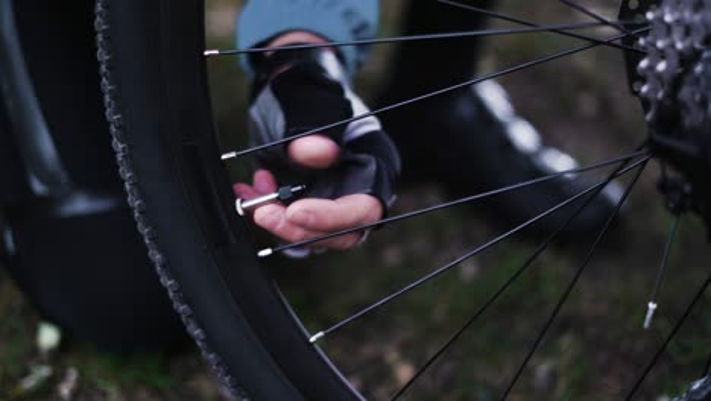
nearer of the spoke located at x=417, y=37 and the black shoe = the spoke
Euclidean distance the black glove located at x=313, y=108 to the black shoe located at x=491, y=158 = 44.5 cm
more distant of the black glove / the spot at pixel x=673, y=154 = the black glove
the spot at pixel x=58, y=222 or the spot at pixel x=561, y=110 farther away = the spot at pixel x=561, y=110
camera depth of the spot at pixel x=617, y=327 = 119.0 cm
